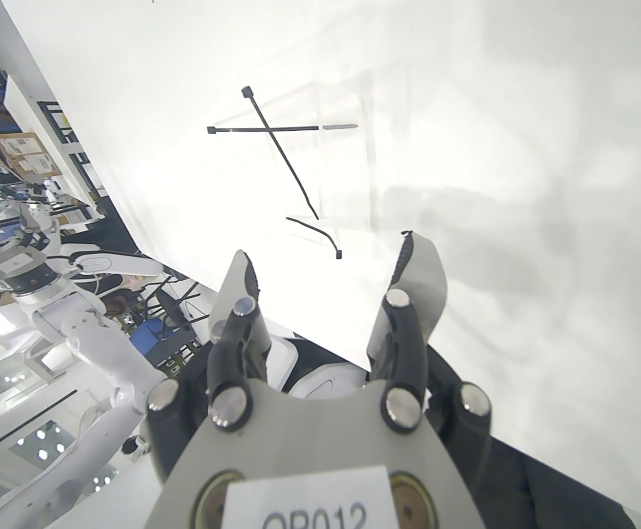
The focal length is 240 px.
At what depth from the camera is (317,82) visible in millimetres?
143

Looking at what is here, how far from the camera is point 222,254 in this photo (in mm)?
342

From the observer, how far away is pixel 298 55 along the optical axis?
0.143 m

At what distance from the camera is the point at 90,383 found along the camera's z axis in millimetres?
4023

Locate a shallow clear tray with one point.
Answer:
[371,151]

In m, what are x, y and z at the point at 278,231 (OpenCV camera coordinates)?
(-0.047, -0.022, 0.236)

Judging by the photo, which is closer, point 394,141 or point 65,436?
point 394,141

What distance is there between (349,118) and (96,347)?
28.08 inches

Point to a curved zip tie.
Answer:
(317, 230)

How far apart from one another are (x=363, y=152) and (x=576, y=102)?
0.303 ft

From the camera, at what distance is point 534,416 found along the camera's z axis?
154mm

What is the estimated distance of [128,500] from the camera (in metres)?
0.353

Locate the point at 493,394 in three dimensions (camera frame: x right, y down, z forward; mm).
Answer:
(125, 105, 166)

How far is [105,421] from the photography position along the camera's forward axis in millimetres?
552

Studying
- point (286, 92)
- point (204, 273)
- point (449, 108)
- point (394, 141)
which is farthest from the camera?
point (204, 273)

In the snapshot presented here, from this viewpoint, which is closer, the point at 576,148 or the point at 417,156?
the point at 576,148

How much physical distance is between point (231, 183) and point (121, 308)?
122.19 inches

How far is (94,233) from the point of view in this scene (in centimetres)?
199.2

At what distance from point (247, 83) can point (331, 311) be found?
0.218 metres
